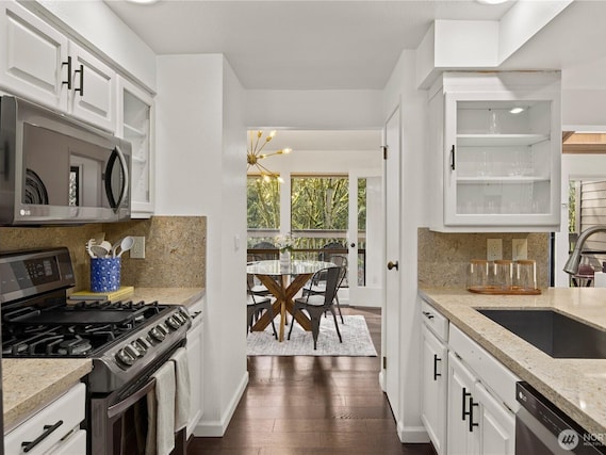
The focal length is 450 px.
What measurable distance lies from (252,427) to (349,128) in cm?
223

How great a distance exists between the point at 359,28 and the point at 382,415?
241 centimetres

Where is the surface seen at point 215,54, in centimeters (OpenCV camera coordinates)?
(-53, -105, 276)

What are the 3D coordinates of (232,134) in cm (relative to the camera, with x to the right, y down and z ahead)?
(-47, -63, 307)

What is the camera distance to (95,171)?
1.94 metres

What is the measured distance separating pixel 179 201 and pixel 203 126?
0.49 m

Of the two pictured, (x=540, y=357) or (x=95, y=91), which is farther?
(x=95, y=91)

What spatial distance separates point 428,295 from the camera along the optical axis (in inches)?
96.3

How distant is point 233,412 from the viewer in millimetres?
3067

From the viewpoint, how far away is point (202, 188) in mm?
2782

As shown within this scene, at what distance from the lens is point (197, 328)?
8.50ft

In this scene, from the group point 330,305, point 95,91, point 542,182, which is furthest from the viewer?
point 330,305

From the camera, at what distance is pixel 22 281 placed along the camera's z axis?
6.39 ft

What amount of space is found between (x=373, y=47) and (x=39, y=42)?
170 cm

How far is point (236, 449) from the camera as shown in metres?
2.61

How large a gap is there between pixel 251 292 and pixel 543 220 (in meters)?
3.31

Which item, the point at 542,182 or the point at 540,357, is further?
the point at 542,182

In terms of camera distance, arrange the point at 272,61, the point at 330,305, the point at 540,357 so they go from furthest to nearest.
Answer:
1. the point at 330,305
2. the point at 272,61
3. the point at 540,357

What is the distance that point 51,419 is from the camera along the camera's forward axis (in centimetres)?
120

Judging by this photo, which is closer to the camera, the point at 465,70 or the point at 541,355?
the point at 541,355

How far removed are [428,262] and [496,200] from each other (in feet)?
1.73

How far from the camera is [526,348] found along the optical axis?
1.42 meters

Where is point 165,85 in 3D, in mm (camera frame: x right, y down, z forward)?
(-842, -869, 2794)
